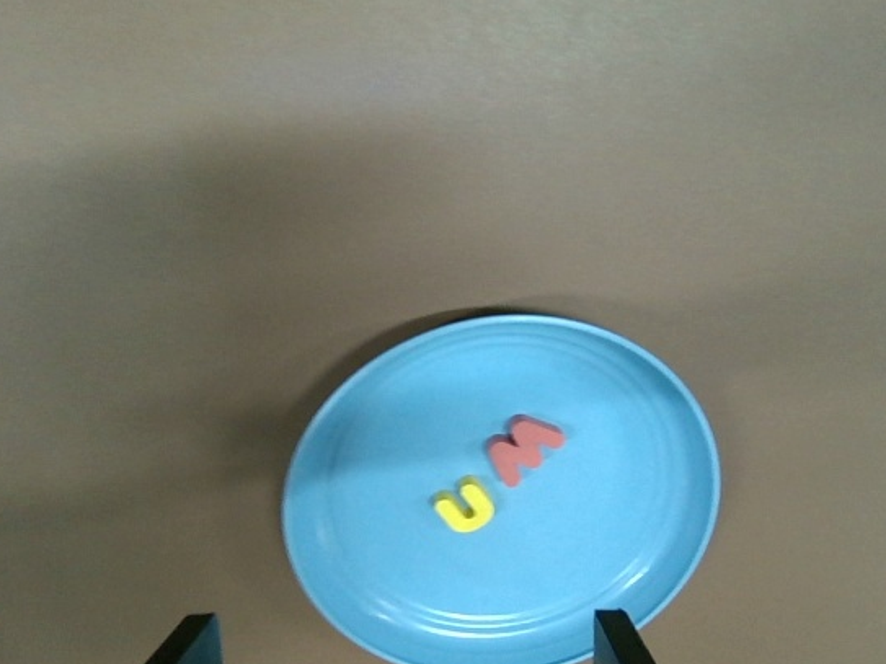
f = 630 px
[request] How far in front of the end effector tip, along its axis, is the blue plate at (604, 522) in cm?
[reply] Projected onto the approach axis, the distance from the fingertips to the blue plate at (604, 522) comes to 14.8 cm.
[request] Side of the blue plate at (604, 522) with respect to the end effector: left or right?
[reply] To reach the blue plate at (604, 522), the hand has to go right.
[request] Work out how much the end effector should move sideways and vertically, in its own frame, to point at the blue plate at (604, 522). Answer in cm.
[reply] In the gripper frame, pointing the fingers straight at the blue plate at (604, 522) calls for a shift of 8.9 cm right and 2.3 cm down.
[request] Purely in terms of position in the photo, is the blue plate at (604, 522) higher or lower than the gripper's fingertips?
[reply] The blue plate at (604, 522) is higher in the photo.
